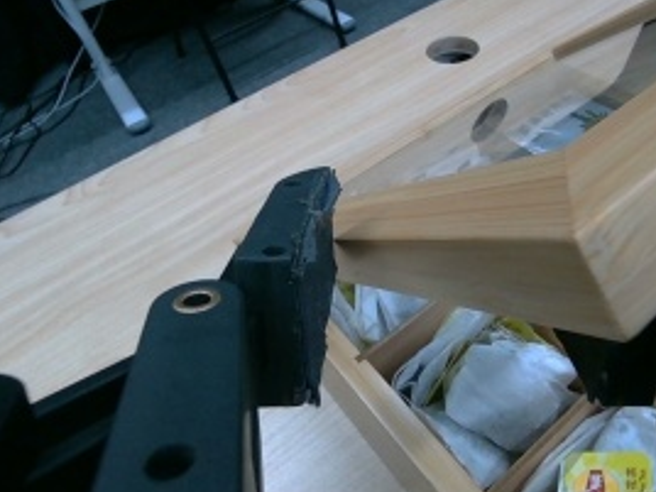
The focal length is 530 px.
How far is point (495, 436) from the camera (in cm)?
21.3
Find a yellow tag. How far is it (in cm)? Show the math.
Position in the image: (605, 476)
Edges: (559, 484), (649, 484)
Apparent size = 649 - 559 = 90 px
Actual size ≈ 3.0 cm
Depth = focal length * actual size / apparent size = 530 * 3.0 / 90 = 17.7 cm
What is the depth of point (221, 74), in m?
1.58
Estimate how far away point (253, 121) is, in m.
0.46
